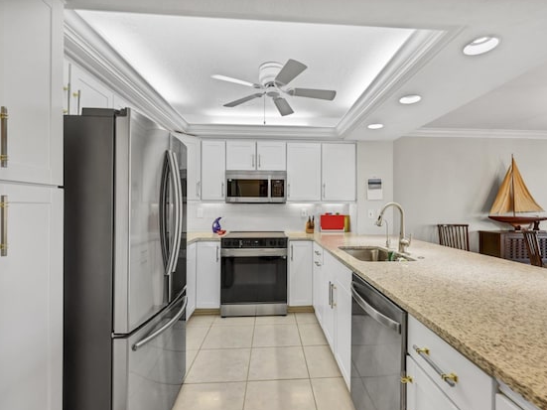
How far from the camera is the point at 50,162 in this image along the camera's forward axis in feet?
3.88

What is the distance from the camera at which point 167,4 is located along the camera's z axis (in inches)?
53.7

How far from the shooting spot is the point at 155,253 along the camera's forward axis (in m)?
1.59

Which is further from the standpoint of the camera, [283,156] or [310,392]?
[283,156]

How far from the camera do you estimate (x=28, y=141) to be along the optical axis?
1.07m

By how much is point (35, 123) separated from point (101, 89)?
1.24 meters

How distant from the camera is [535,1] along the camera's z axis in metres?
1.18

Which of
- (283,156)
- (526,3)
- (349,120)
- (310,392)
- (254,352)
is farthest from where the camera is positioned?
(283,156)

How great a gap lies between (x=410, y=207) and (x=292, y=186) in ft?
6.26

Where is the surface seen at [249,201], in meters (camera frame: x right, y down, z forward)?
(-0.30, -0.05, 3.77)

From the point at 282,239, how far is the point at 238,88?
5.81ft

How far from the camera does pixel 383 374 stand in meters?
1.27

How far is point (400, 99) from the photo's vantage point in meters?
2.31

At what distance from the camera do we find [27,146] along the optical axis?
107 cm

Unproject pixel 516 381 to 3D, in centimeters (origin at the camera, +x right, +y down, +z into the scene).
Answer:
(52, 38, 57)

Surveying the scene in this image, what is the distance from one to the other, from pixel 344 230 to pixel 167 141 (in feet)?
9.68

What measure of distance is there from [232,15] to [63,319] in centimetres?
164

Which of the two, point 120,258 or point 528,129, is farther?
point 528,129

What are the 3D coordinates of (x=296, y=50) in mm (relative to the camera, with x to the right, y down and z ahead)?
(184, -1208, 2206)

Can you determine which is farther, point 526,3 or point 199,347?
point 199,347

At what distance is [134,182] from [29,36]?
641 millimetres

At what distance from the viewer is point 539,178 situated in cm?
425

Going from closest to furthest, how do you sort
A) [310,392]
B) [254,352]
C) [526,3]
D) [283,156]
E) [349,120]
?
[526,3], [310,392], [254,352], [349,120], [283,156]
